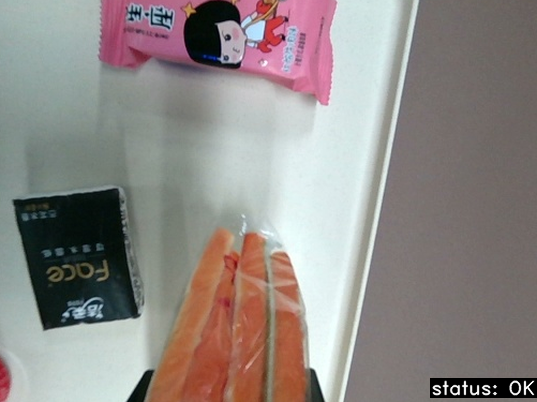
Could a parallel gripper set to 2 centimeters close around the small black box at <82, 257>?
No
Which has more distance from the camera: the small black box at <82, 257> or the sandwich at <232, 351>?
The small black box
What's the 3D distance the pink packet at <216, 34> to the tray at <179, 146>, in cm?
Around 6.6 centimeters
